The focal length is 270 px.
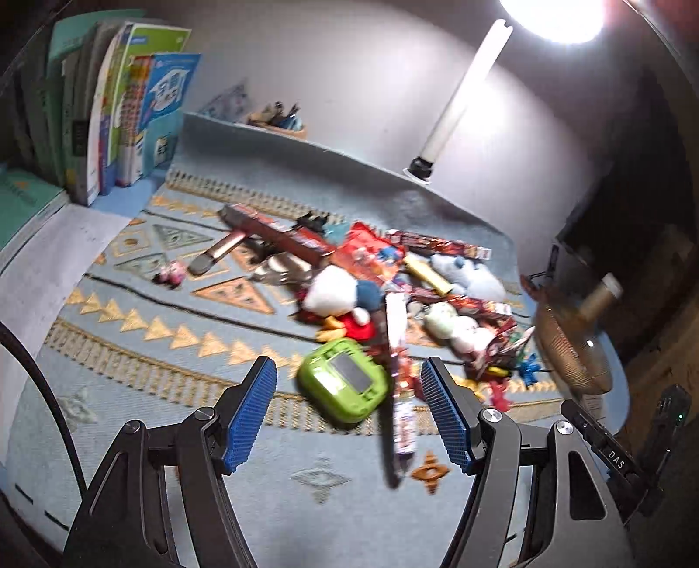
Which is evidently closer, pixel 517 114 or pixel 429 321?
pixel 429 321

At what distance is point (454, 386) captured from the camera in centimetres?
9.1

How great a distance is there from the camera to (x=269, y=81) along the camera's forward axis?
321 millimetres

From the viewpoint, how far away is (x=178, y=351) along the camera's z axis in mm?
188

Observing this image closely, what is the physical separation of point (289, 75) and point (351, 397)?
45.3cm

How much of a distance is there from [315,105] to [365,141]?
0.10 meters

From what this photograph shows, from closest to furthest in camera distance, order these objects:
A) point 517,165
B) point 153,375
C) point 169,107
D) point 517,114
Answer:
point 153,375
point 169,107
point 517,114
point 517,165

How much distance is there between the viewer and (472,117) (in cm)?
36.3

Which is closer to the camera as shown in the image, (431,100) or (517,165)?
(431,100)

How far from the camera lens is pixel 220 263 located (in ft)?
0.89

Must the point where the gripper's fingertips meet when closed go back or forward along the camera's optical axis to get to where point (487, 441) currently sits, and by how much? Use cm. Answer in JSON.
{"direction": "back", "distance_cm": 6.6}

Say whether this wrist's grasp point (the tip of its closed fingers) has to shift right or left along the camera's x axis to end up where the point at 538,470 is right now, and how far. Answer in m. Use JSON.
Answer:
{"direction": "right", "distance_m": 0.063}

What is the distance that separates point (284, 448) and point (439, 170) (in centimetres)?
47.9

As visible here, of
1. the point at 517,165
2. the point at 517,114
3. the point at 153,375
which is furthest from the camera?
the point at 517,165

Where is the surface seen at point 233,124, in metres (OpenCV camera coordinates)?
(-0.150, -0.222, 0.283)

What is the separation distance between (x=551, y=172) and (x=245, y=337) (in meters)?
0.64

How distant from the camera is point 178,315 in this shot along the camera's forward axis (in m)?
0.21

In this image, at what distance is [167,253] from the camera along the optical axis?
0.809ft

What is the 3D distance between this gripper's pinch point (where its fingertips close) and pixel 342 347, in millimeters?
105

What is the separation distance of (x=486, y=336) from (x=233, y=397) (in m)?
0.32

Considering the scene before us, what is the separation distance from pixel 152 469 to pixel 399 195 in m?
0.41

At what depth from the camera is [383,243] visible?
33.7 centimetres

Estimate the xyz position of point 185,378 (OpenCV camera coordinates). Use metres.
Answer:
(-0.126, 0.068, 0.176)

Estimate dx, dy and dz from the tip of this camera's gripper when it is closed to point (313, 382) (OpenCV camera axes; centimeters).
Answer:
(-2.6, 3.6, 7.1)

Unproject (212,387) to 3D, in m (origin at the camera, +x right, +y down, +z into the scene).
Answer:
(-0.104, 0.074, 0.181)

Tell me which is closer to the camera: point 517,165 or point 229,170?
point 229,170

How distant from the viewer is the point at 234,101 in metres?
0.32
